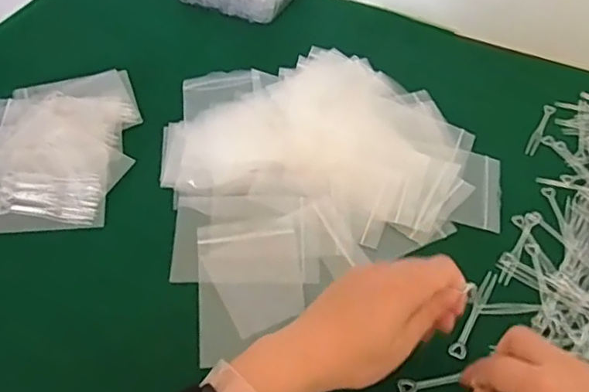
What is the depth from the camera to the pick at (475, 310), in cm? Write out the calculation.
Edges: (497, 277), (449, 355)
Physical size parallel to the image plane: about 7.2 cm
Size in the image = sqrt((497 - 449)^2 + (355 - 277)^2) = 92 px
Focal length: about 600 px
Depth = focal length * physical size / size in the image = 600 * 7.2 / 92 = 47.0 cm
